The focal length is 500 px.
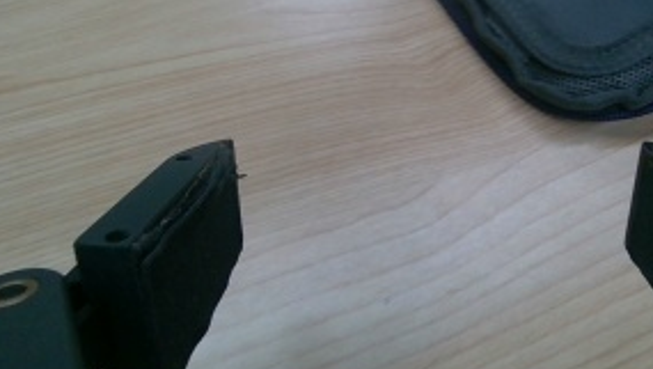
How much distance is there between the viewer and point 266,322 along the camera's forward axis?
14.9 cm

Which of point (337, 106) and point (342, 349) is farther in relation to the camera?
point (337, 106)

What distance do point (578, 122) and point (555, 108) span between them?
0.011 m

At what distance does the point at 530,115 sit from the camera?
0.567ft

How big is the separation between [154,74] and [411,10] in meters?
0.104

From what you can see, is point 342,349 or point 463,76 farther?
point 463,76

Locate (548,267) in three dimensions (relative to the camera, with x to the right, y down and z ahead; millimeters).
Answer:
(69, 26, 149)

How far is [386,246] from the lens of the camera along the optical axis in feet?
0.513

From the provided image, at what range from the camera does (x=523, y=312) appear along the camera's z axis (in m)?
0.143

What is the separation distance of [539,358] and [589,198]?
0.056m

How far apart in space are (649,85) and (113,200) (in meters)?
0.187

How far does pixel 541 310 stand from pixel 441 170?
0.178 ft

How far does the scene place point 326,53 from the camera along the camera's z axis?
0.192 metres

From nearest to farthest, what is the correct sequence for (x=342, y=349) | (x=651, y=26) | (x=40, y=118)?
1. (x=342, y=349)
2. (x=651, y=26)
3. (x=40, y=118)

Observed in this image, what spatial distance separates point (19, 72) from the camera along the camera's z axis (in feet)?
0.649

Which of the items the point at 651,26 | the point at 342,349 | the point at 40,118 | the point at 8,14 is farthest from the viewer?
the point at 8,14

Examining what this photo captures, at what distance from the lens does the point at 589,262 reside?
0.148m

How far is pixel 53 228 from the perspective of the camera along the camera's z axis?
0.551ft

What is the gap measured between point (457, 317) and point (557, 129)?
7.8 centimetres

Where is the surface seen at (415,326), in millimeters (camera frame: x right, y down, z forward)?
(26, 41, 145)

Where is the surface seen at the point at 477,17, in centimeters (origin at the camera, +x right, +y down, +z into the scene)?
(5.8, -6.4, 18.2)

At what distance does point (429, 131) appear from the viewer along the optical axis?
0.173 metres

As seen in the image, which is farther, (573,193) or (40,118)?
(40,118)
